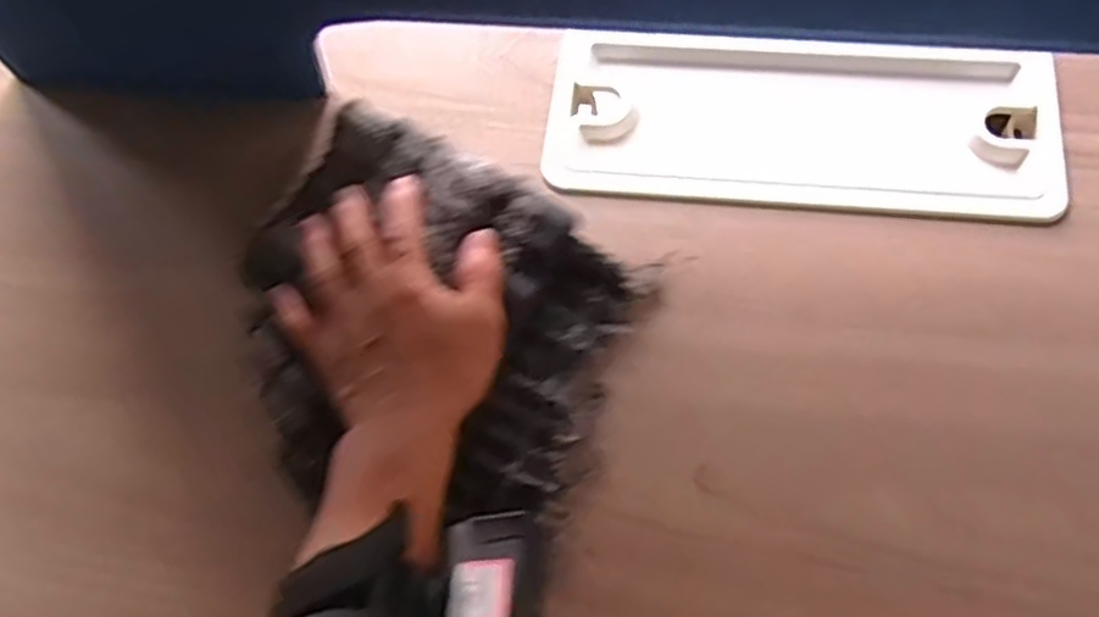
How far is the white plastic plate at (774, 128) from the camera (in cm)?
45.3
